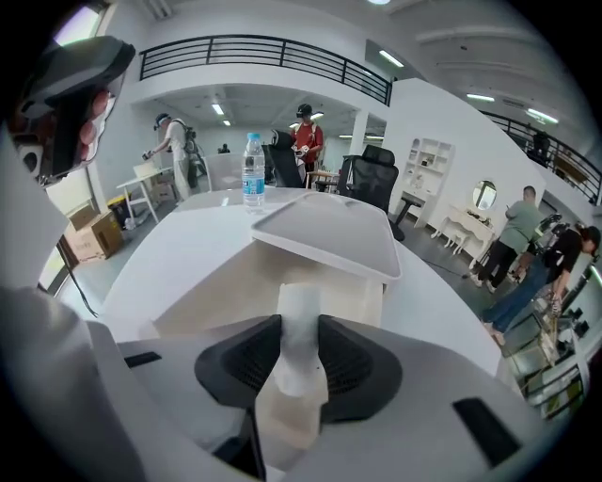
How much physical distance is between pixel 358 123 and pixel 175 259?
4335mm

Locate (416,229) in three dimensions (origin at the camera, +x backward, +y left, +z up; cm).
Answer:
(-253.6, -244.7, 29.9)

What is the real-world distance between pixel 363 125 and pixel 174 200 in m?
4.896

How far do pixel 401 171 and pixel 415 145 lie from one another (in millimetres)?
720

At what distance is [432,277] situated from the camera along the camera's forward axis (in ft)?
0.874

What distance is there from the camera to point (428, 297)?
0.703 ft

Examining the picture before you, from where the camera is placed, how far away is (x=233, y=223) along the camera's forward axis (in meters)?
0.361

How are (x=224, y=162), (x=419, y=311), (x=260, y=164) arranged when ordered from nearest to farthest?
(x=419, y=311) < (x=260, y=164) < (x=224, y=162)

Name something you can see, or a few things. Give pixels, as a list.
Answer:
- open box (215, 278)

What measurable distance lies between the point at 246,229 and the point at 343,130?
19.864 feet

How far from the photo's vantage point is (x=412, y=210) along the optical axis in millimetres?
2915

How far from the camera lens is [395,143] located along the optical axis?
9.116ft

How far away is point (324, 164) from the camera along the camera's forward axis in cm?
511.4

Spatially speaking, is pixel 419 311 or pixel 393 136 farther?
pixel 393 136

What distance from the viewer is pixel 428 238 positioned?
7.376 feet

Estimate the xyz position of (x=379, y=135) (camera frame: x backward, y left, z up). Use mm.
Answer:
(-3925, -2761, 3833)

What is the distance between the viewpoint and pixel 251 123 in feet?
14.269

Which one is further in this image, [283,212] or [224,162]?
[224,162]
